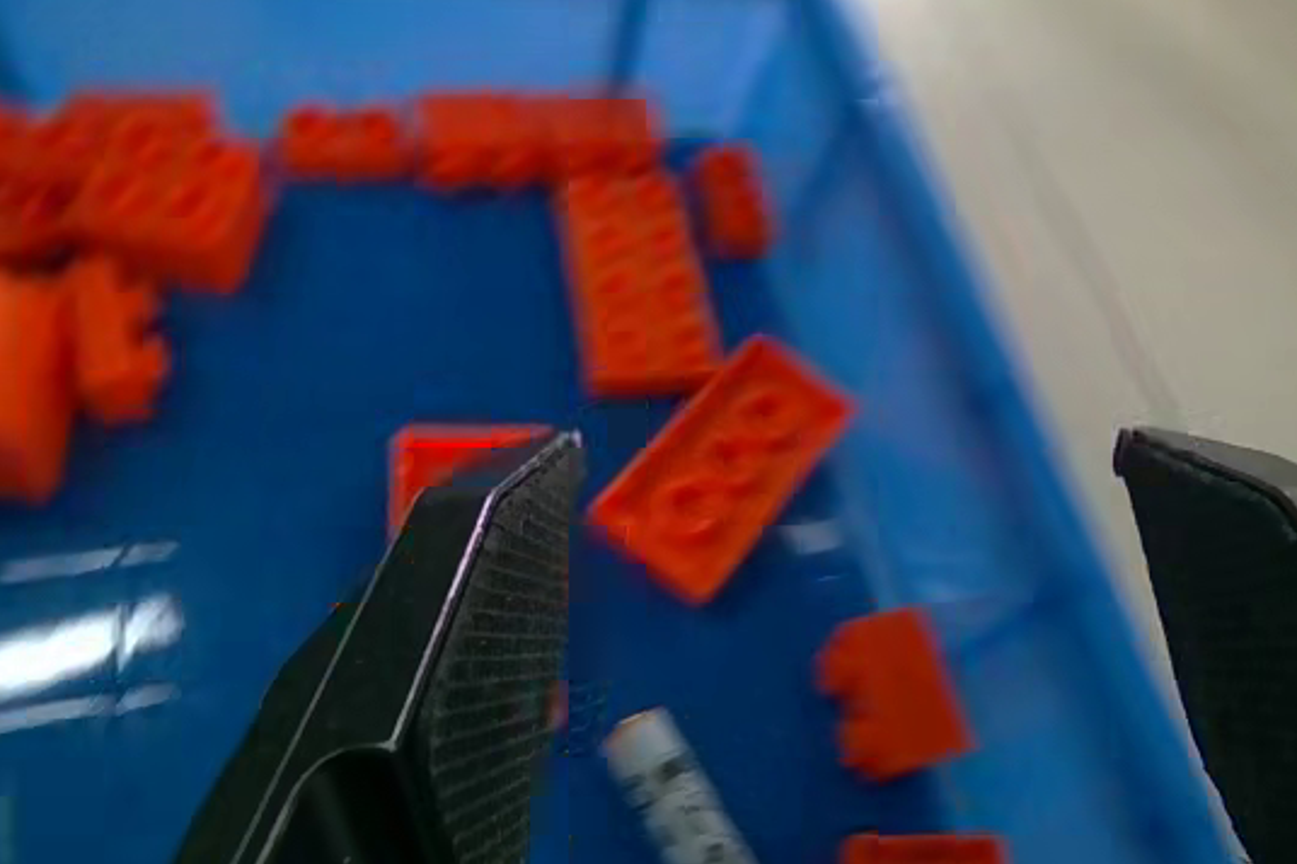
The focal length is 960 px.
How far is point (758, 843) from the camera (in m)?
0.18
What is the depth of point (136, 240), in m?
0.20
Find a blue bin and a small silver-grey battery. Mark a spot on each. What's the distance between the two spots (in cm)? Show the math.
Blue bin: pixel (124, 615), depth ~ 17.4 cm
Small silver-grey battery: pixel (710, 862), depth ~ 16.8 cm
Offset across the image ~ 11.6 cm
Depth offset = 17.4 - 16.8 = 0.6 cm
Straight-line distance = sqrt(offset across the image**2 + depth offset**2) = sqrt(11.6**2 + 0.6**2) = 11.6 cm
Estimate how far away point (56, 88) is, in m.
0.23
